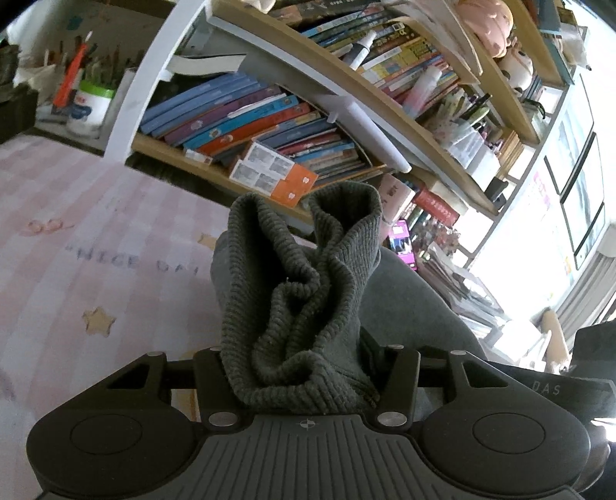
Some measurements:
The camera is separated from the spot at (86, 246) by 208 mm.
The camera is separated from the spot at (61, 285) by 160 mm.
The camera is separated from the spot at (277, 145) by 541 mm.
